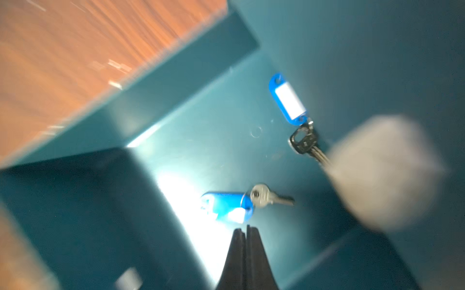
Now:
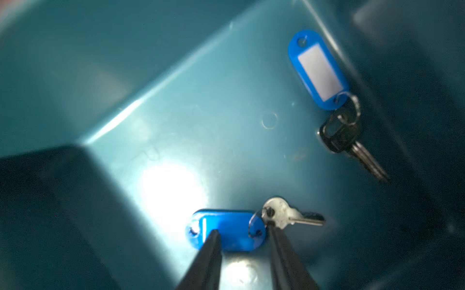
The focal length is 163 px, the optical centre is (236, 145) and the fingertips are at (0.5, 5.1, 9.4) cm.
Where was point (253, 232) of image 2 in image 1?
[244, 207]
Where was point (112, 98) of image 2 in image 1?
[150, 118]
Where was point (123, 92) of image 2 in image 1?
[157, 113]
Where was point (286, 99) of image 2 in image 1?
[267, 117]
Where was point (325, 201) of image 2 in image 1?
[294, 188]
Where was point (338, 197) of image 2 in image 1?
[301, 188]
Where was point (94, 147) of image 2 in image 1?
[133, 149]
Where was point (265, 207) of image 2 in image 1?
[253, 190]
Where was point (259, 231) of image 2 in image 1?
[249, 208]
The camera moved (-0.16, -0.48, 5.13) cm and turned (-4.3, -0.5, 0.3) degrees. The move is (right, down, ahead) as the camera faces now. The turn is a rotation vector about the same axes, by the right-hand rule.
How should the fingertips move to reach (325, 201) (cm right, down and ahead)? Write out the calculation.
Match in image 1: (294, 188)
Lens distortion: small
With the camera's turn undone = (294, 188) rotated by (4.3, 0.5, -0.3) degrees = (295, 175)
Shift in x = 295 - 325 = -30 px
Pixels from centre = 295 - 236 = 59 px
Depth = (focal length * move right - pixels from centre * move ahead) / shift = (163 * (-0.16) - 59 * 5.13) / (-30) = (-26.08 - 302.67) / (-30) = -328.75 / (-30) = 11.0 cm
Right of the camera: about 6.0 cm
Down from the camera: about 3.5 cm
From the fingertips = (right, down, depth) - fingertips = (6.0, 3.5, 11.0) - (0.5, 5.1, 9.4) = (5.5, -1.6, 1.6) cm
Would closing now pinch that exact spot? no
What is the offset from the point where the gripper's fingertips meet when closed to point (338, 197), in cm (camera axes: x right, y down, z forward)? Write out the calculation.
Match in image 1: (301, 188)
Lens distortion: small
With the camera's turn undone = (301, 188) rotated by (4.3, 0.5, -0.3) degrees = (302, 175)
Shift in x = 302 - 338 = -36 px
Pixels from centre = 302 - 236 = 66 px
Depth = (focal length * move right - pixels from centre * move ahead) / shift = (163 * (-0.16) - 66 * 5.13) / (-36) = (-26.08 - 338.58) / (-36) = -364.66 / (-36) = 10.1 cm
Right of the camera: about 6.3 cm
Down from the camera: about 3.0 cm
From the fingertips = (right, down, depth) - fingertips = (6.3, 3.0, 10.1) - (0.5, 5.1, 9.4) = (5.8, -2.1, 0.7) cm
Would closing now pinch that exact spot? no
